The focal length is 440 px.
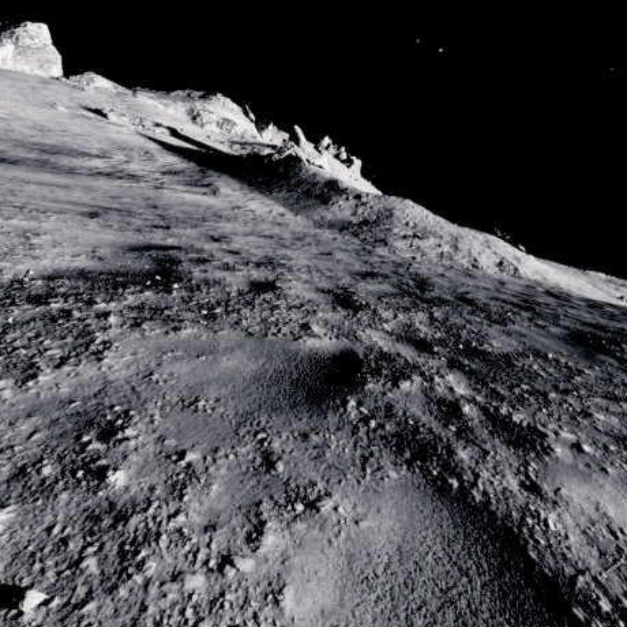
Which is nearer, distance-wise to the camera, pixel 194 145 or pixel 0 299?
pixel 0 299

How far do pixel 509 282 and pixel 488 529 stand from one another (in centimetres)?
1505

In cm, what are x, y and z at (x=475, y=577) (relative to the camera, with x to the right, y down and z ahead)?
(54, 87, 155)

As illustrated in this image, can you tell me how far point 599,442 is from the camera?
8.81ft

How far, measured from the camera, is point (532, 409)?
10.0 feet

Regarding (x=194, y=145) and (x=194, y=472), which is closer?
(x=194, y=472)

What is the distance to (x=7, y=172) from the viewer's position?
1051cm

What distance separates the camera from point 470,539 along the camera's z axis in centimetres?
171

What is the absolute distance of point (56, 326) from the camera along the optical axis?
2905mm

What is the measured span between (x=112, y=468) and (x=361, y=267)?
26.5 ft

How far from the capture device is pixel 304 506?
5.67 feet

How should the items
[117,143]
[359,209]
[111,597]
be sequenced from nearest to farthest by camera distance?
1. [111,597]
2. [359,209]
3. [117,143]

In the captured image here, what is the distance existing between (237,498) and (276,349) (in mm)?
1552

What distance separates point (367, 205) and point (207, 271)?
65.9 feet

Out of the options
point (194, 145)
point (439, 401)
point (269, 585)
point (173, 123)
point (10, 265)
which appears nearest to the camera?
point (269, 585)

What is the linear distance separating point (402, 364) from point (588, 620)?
209cm

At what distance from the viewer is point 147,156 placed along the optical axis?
27777 millimetres

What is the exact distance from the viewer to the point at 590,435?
9.08 ft

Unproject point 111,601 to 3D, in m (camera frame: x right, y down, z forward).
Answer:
(-0.53, 0.75, 1.26)

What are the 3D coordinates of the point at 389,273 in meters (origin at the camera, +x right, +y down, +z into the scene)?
(1.69, -0.93, 9.61)

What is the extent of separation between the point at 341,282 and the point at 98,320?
4.15m

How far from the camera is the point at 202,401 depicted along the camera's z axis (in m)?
2.33

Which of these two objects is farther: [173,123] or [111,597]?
[173,123]
